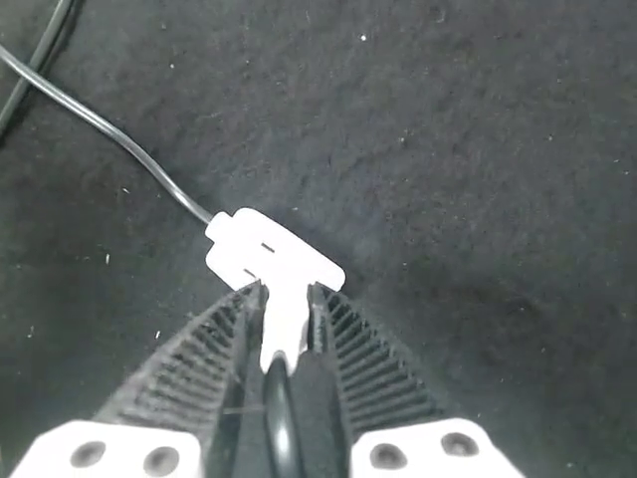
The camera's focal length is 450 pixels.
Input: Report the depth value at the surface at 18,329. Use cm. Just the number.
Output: 19.5
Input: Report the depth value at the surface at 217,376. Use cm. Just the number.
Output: 9.0
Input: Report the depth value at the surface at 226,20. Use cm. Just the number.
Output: 18.9
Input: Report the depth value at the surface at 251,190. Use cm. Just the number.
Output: 18.7
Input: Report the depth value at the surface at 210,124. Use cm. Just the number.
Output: 18.9
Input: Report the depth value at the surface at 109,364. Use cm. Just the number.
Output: 19.1
